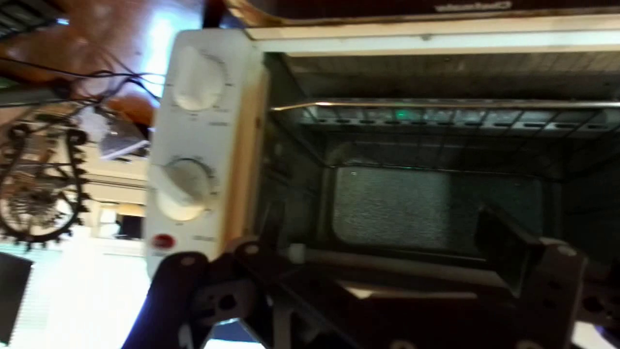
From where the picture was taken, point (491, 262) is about 14.5 cm away.
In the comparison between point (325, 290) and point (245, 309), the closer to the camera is point (325, 290).
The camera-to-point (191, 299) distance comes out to 9.2 cm.
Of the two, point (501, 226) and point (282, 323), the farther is point (501, 226).
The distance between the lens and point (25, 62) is 39.3 cm.
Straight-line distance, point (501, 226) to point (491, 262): 1.7 cm.
